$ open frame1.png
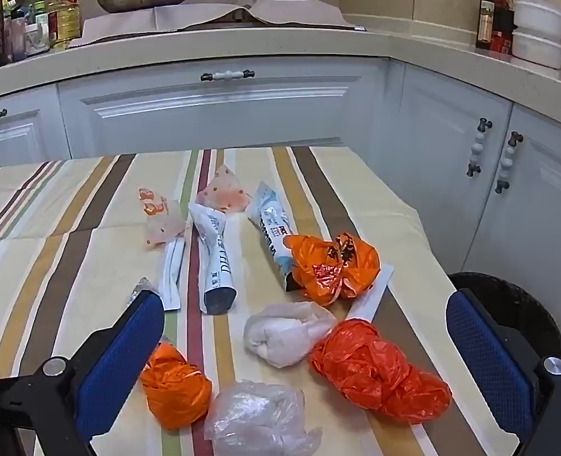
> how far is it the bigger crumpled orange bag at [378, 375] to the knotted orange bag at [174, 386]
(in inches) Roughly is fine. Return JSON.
{"result_in": 4}
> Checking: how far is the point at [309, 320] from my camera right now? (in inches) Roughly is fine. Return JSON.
{"result_in": 8}
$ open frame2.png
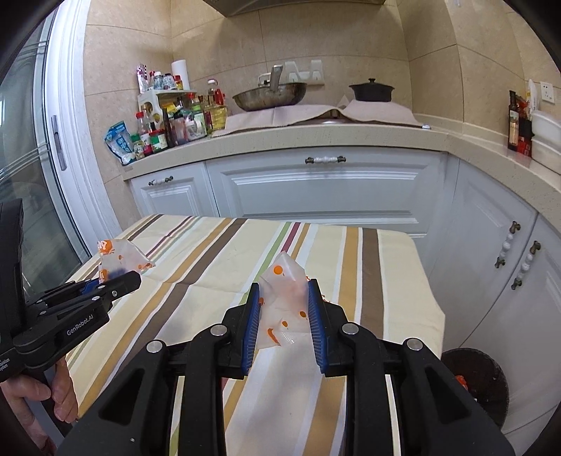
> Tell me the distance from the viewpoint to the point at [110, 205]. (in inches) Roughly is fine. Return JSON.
{"result_in": 25}
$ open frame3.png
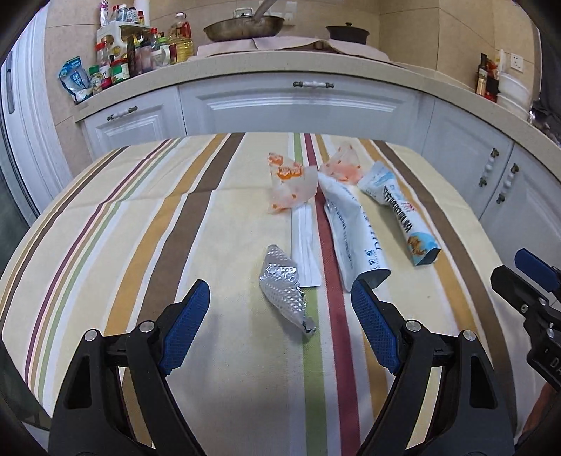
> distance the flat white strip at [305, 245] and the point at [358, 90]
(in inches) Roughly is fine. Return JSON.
{"result_in": 24}
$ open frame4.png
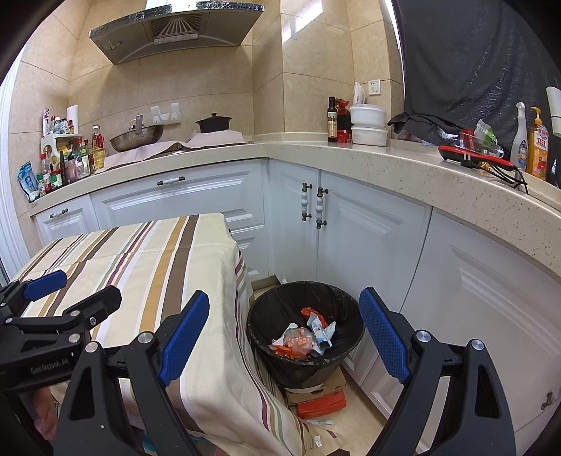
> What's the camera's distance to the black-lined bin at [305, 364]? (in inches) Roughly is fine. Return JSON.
{"result_in": 14}
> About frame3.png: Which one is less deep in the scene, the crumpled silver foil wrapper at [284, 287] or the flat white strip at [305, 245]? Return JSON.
{"result": "crumpled silver foil wrapper"}
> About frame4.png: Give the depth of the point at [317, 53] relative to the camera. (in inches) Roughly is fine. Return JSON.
{"result_in": 32}
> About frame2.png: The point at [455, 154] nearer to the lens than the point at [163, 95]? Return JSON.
{"result": true}
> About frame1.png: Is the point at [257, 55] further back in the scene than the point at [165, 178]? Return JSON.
{"result": true}
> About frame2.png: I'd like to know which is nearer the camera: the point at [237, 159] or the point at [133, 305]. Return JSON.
{"result": "point at [133, 305]"}
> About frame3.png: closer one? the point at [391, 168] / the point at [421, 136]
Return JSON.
{"result": "point at [391, 168]"}
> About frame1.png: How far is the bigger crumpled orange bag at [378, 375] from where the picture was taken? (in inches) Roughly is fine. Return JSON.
{"result_in": 7}
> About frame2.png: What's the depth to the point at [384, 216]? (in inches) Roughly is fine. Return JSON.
{"result_in": 27}
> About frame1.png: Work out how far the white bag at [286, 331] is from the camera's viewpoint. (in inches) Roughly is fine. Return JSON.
{"result_in": 8}
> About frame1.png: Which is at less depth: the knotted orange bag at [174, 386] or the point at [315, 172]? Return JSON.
{"result": "knotted orange bag at [174, 386]"}
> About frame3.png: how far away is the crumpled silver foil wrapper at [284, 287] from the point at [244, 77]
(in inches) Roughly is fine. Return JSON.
{"result_in": 23}
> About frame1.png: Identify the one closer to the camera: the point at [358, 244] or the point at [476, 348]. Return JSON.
{"result": "point at [476, 348]"}
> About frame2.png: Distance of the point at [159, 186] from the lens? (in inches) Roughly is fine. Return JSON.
{"result_in": 28}
